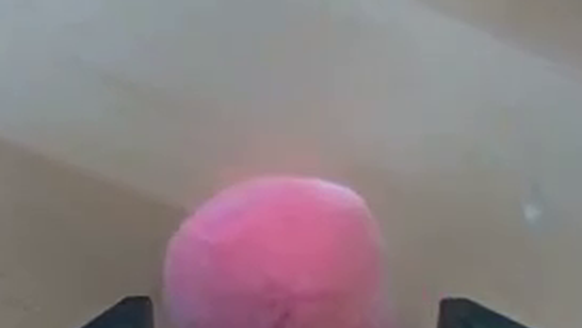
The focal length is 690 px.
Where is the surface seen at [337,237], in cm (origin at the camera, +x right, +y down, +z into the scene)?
(0.7, 1.1, 10.7)

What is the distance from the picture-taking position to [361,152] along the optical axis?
0.365 feet

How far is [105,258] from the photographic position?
11.1cm

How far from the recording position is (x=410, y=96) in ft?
0.36

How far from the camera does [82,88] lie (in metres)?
0.11

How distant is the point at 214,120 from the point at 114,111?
0.02m

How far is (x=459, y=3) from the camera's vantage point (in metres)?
0.11

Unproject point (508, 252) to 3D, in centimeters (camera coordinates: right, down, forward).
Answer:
(3.5, 1.5, 11.5)

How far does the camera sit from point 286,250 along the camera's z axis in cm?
10.4

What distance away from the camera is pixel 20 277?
110 millimetres

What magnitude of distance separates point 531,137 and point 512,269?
22 millimetres

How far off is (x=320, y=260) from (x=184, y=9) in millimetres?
43

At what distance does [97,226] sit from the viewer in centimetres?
11.0

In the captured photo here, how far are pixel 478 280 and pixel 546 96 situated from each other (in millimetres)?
31

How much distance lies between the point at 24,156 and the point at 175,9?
0.108 feet

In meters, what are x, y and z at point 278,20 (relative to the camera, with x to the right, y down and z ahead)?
(-0.002, -0.022, 0.107)

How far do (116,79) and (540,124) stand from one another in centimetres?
6.7

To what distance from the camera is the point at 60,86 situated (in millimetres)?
106
